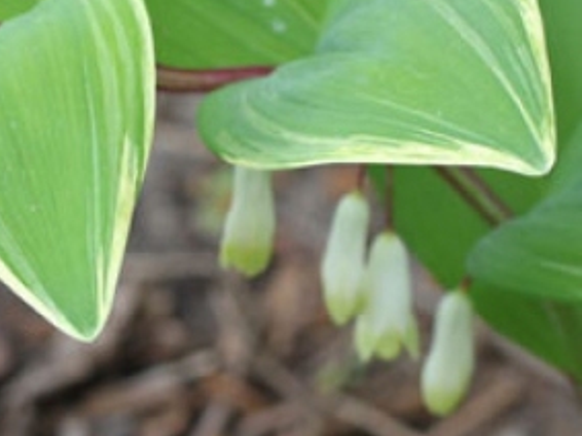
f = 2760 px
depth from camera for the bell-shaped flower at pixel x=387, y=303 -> 18.2 inches
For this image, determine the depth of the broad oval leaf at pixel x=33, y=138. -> 15.3 inches
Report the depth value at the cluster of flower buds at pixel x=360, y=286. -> 18.2 inches
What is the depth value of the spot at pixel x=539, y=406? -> 28.7 inches
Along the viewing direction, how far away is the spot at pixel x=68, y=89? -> 15.4 inches
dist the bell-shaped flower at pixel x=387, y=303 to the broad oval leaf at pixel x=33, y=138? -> 3.8 inches
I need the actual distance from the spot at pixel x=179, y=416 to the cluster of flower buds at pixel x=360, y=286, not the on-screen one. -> 11.2 inches
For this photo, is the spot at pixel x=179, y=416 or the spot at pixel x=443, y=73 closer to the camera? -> The spot at pixel x=443, y=73
